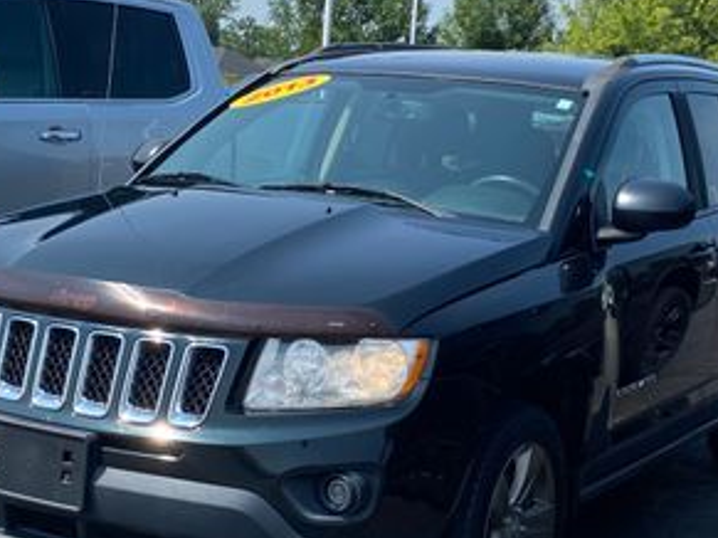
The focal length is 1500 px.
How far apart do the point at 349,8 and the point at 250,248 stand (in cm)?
5743

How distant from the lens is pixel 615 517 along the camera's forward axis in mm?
5722

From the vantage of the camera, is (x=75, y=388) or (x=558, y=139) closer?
(x=75, y=388)

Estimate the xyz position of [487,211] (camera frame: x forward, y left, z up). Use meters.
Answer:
(4.58, -0.39, 0.18)

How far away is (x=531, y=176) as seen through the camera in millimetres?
4644

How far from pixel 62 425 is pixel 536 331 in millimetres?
1319

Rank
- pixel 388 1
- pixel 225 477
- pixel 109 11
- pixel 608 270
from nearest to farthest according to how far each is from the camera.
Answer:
pixel 225 477 → pixel 608 270 → pixel 109 11 → pixel 388 1

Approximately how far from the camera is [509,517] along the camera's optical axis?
13.5ft

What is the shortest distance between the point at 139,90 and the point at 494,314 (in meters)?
4.16

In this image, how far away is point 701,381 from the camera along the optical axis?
549 cm

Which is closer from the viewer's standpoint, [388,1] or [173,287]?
[173,287]

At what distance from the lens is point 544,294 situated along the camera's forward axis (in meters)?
4.23

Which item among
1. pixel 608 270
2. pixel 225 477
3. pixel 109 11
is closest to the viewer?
pixel 225 477

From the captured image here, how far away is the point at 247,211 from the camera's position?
446 centimetres

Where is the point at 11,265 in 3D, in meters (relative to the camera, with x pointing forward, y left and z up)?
(4.03, 0.93, 0.01)

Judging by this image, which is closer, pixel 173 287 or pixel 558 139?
pixel 173 287

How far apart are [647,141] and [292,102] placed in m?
1.24

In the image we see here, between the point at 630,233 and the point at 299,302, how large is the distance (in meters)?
1.28

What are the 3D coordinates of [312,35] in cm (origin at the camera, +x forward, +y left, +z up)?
(6181, 192, 954)

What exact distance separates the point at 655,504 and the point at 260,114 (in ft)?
7.30

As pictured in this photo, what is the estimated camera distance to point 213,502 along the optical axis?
11.7ft

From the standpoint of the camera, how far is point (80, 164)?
722cm

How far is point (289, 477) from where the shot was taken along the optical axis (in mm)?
3573
